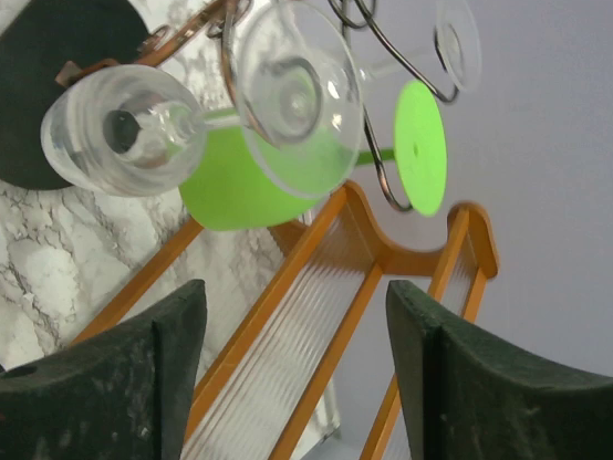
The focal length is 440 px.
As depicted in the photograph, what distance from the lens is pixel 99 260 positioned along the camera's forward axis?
44.1cm

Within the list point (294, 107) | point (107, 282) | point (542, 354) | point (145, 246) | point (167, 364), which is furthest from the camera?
point (542, 354)

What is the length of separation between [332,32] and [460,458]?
0.152m

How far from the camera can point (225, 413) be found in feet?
1.780

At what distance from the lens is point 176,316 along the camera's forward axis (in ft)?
0.374

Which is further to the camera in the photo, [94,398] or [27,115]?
[27,115]

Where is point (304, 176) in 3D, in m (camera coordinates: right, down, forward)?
(-0.001, -0.020, 0.164)

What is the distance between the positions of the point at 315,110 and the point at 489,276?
393 mm

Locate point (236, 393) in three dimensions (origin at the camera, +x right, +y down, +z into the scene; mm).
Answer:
(-88, 204, 544)

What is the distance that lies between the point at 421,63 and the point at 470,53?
0.283m

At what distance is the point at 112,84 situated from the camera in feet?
0.684

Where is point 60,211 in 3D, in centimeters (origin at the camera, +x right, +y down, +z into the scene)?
(-23.2, -1.7, 41.3)

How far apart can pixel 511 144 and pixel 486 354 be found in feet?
1.685

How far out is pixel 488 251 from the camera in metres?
0.467

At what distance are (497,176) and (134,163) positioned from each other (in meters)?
0.467

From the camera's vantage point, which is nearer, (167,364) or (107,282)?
(167,364)

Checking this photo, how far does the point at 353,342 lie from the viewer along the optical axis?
2.366 feet

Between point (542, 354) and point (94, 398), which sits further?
point (542, 354)

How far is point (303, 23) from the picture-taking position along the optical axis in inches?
6.32

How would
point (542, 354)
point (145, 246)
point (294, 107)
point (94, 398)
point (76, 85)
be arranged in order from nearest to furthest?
point (94, 398)
point (294, 107)
point (76, 85)
point (145, 246)
point (542, 354)

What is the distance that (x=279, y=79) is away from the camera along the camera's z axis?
156mm

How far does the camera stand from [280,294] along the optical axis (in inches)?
16.41

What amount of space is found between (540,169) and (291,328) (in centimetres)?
37.8
